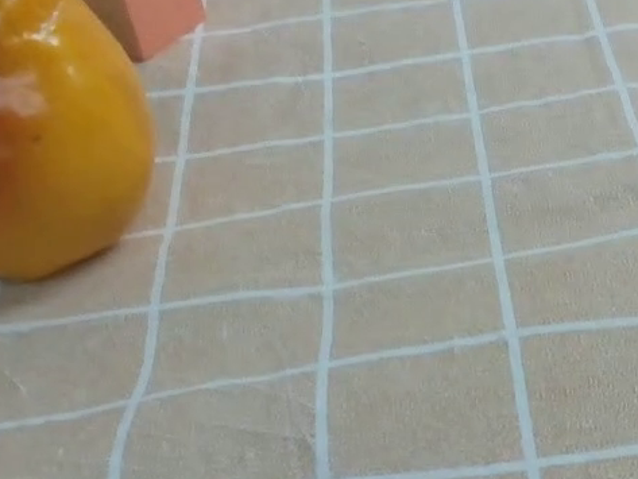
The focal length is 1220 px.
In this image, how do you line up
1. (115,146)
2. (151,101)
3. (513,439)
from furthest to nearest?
(151,101) > (115,146) > (513,439)

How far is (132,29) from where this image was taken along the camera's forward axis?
45.6cm

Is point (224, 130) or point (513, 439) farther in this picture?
point (224, 130)

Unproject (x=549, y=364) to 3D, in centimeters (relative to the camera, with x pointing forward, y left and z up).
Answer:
(29.8, -5.7, -3.1)

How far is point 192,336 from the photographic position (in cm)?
33.4

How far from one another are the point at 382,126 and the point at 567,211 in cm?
7.9

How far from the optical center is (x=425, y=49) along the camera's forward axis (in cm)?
43.3

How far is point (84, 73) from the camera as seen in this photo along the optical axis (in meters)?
0.34

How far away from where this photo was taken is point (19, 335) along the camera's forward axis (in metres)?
0.35

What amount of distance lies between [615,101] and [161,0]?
17.2 cm

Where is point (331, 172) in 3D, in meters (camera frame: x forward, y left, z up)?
(0.385, -0.004, 0.021)

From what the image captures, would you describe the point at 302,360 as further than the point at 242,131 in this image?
No

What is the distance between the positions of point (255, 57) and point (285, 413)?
18.3cm

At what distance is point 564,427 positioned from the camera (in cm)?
28.1

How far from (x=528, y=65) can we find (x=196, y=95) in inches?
4.51

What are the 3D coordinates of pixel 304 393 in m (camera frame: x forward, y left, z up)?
(0.308, 0.004, -0.039)

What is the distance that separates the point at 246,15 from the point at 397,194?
0.459 feet

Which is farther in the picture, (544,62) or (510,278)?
(544,62)

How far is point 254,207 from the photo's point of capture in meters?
0.38

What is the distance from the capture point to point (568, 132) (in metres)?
0.38

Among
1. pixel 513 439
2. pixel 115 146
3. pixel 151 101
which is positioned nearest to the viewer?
pixel 513 439

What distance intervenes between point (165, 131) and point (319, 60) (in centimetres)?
6.1

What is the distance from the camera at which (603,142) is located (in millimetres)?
369
